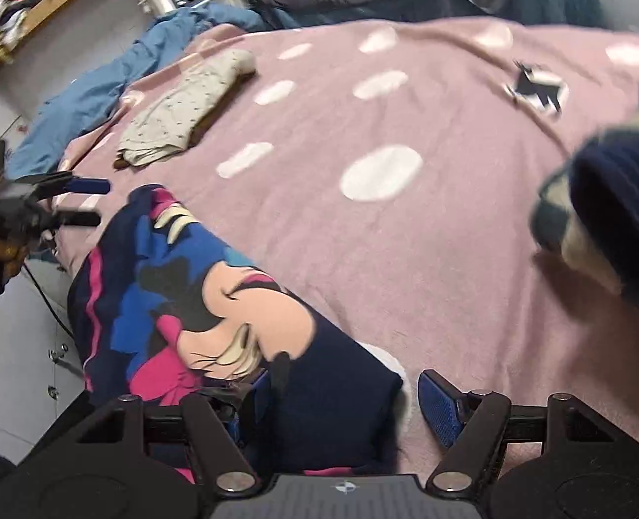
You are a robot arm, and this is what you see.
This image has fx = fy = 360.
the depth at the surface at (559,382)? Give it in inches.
I'd say 5.1 in.

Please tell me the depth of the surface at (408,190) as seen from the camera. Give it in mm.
I'd estimate 268 mm.

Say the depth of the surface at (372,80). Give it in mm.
Roughly 438 mm from the viewpoint.

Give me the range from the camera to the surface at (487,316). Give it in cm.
I'd say 17.2 cm.

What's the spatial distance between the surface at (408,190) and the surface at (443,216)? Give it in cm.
roughly 4.2 cm

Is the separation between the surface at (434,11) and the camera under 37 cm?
no

